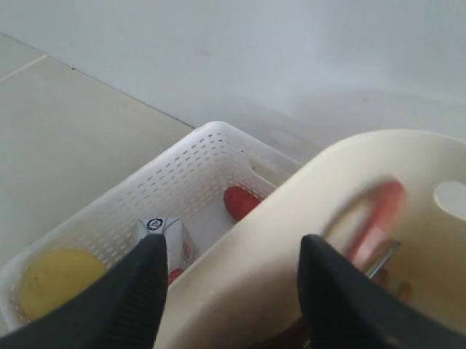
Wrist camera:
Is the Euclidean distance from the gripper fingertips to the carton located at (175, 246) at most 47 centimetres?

Yes

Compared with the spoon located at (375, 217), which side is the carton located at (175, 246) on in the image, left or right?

left

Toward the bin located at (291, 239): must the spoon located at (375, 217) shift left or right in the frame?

left

